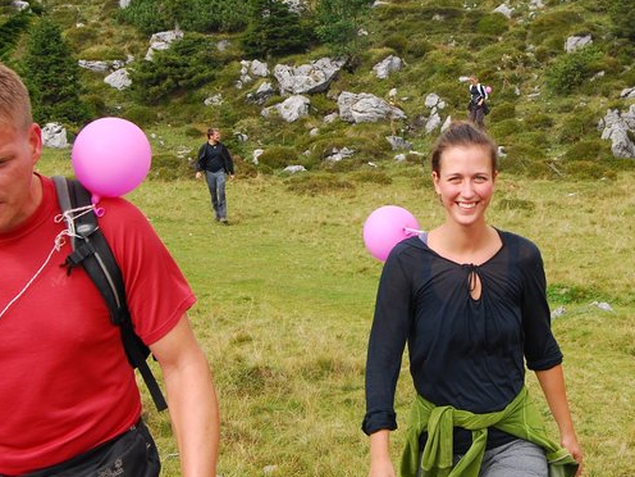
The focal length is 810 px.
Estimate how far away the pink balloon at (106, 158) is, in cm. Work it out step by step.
Edges: (109, 117), (109, 198)
True span ≈ 27.9 cm
Apparent span = 198 − 117 = 81 px
Distance from the camera = focal length × true span ÷ apparent span = 810 × 27.9 ÷ 81 = 279.0 cm
